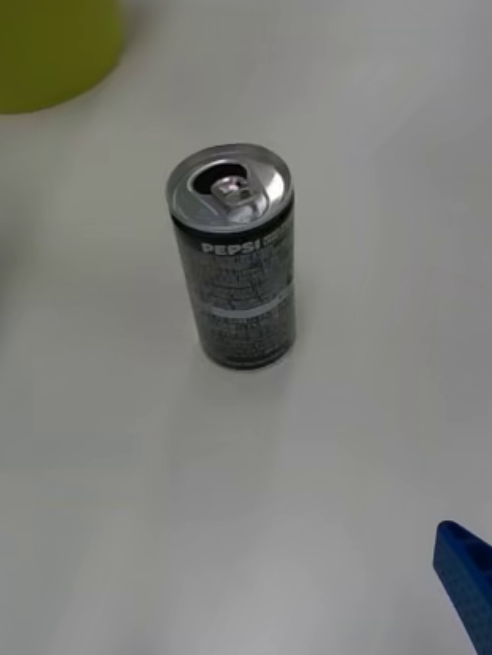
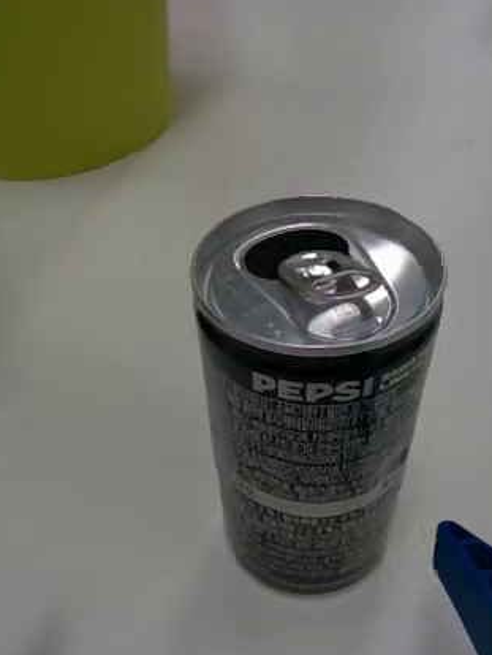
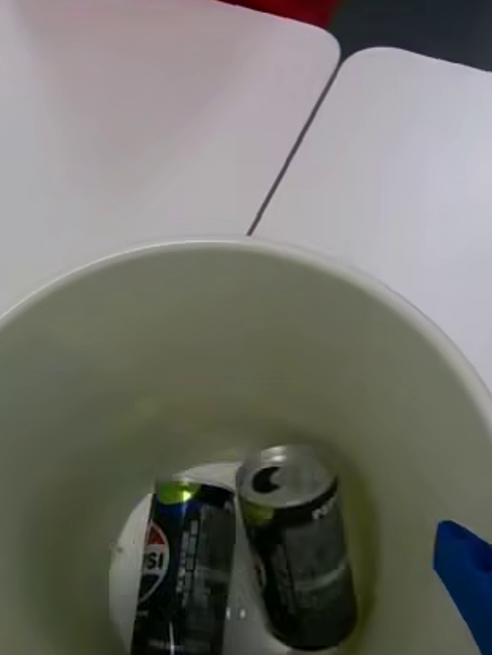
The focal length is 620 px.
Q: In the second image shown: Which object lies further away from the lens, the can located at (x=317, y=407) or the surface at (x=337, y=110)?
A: It's the surface at (x=337, y=110).
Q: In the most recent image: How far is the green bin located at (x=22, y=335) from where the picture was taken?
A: About 23.3 centimeters.
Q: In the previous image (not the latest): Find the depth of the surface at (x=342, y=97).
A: Close to 43.7 centimeters.
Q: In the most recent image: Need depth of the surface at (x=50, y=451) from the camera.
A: 27.7 centimeters from the camera.
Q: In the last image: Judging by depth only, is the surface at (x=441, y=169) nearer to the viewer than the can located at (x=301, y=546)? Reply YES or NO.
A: NO
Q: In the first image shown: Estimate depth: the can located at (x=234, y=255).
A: 25.4 centimeters.
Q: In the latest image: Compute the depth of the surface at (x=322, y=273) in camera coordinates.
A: Depth: 23.2 centimeters.
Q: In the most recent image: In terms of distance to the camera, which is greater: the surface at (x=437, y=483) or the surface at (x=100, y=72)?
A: The surface at (x=100, y=72) is the more distant one.
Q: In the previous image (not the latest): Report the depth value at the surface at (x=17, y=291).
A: It's 29.8 centimeters away.
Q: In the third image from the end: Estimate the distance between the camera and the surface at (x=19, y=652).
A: Around 25.0 centimeters.
